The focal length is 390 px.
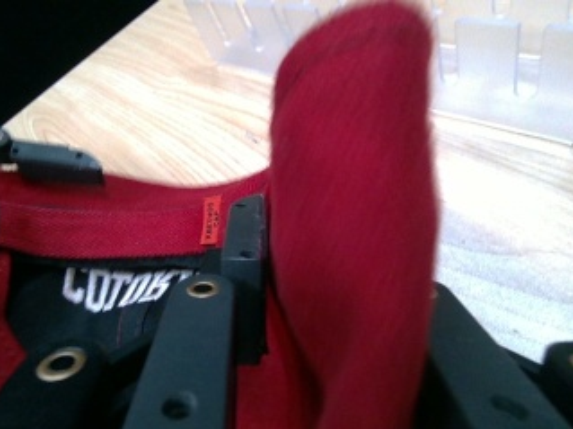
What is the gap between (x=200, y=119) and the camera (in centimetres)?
33.0

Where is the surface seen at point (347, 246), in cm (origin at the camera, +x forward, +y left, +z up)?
(7.5, -1.1, -0.6)

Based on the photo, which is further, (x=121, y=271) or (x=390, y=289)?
(x=121, y=271)

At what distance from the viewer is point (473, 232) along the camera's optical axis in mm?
208

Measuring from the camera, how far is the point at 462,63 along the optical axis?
22.0 centimetres

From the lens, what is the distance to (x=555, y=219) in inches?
7.85

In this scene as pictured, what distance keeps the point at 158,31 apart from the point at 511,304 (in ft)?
1.460

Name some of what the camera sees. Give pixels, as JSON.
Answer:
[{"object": "clear plastic rack", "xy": [525, 72]}, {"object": "small orange tag", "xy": [211, 219]}, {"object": "strap", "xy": [101, 219]}]

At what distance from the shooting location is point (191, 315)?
0.227 feet

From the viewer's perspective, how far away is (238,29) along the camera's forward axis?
0.306 metres

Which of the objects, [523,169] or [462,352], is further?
[523,169]

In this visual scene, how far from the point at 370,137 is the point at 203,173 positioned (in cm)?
22.9

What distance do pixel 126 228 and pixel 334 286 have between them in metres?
0.147

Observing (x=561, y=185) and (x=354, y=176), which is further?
(x=561, y=185)

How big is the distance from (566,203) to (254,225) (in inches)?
6.95

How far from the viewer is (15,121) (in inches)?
17.32

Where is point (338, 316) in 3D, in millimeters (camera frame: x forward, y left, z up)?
(76, -10, -20)

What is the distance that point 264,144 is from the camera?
28.9 centimetres
